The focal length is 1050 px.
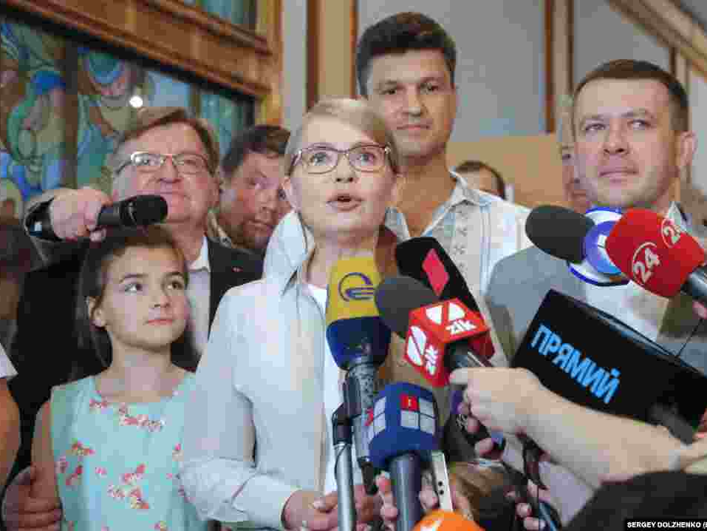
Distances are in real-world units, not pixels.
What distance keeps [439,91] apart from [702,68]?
7184 millimetres

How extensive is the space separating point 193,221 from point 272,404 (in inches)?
28.9

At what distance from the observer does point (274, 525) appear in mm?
1654

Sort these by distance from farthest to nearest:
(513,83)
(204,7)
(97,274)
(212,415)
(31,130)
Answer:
(513,83) > (204,7) > (31,130) > (97,274) > (212,415)

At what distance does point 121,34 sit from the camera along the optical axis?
3482 mm

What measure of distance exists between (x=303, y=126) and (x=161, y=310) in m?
0.51

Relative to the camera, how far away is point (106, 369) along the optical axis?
222 cm

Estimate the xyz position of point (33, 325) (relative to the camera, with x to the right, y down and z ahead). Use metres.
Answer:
(-0.68, 0.13, 2.25)

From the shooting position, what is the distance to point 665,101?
200 cm

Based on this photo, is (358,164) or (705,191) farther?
(705,191)

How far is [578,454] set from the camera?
1098 millimetres

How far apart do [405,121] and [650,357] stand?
131cm

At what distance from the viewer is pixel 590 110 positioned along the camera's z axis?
6.56 feet

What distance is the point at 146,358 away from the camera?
7.11 feet

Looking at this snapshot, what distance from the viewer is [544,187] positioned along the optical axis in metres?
4.10

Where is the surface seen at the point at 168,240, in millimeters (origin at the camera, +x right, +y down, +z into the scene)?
(-394, -53, 2239)

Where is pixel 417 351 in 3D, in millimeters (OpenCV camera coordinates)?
(74, 101, 1229)

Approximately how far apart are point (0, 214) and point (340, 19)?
2.05 m

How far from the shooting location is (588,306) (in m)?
1.25

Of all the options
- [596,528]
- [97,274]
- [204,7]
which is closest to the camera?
[596,528]

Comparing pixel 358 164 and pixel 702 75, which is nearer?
pixel 358 164

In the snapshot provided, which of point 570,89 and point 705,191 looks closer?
point 570,89

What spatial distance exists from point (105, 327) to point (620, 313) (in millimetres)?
1076
